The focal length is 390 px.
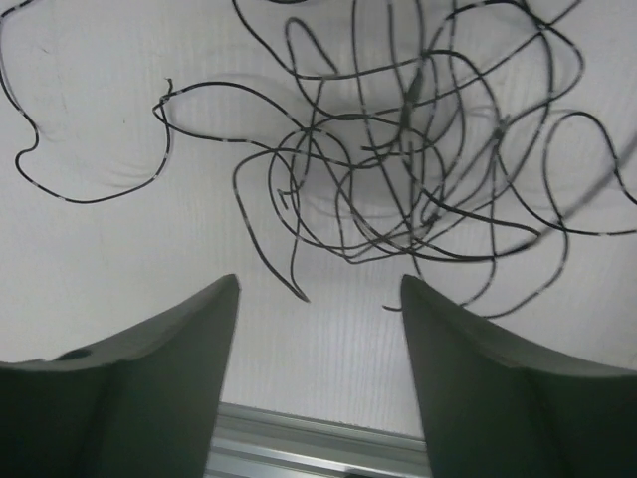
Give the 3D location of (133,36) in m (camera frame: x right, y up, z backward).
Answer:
(-0.089, 0.100, -0.184)

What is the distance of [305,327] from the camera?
0.237 metres

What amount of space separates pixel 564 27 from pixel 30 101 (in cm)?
26.0

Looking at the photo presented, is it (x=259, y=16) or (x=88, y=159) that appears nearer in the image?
(x=259, y=16)

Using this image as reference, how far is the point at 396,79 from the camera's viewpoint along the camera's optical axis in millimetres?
173

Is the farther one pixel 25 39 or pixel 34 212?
pixel 34 212

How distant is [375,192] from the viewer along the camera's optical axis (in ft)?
0.641

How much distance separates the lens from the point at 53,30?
19.0cm

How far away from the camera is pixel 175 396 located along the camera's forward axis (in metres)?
0.089

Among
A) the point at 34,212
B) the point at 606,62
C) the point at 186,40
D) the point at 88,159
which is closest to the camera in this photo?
the point at 606,62

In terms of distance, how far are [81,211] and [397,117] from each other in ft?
0.624

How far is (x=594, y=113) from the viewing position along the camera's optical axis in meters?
0.165

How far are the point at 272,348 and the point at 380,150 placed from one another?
0.463 ft

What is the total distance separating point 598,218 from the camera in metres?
0.183

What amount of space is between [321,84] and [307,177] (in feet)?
0.148

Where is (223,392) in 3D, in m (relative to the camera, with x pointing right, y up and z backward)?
(-0.068, -0.105, -0.275)

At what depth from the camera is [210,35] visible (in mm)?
178

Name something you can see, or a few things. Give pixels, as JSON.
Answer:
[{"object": "dark cables", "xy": [418, 170]}]
